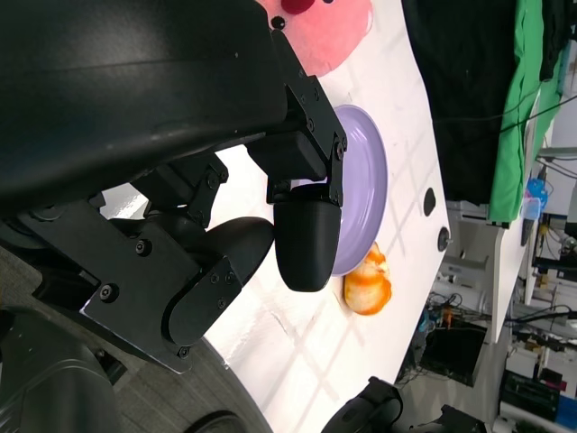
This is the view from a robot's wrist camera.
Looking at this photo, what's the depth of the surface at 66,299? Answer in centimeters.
7.5 centimeters.
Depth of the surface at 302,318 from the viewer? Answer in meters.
I'd estimate 0.422 meters.
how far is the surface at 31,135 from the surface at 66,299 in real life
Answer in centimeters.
About 4.0 centimeters.
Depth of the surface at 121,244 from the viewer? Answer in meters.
The surface at 121,244 sits about 0.079 meters away.
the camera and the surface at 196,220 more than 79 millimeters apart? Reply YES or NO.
YES
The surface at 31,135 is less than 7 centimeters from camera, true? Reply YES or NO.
YES
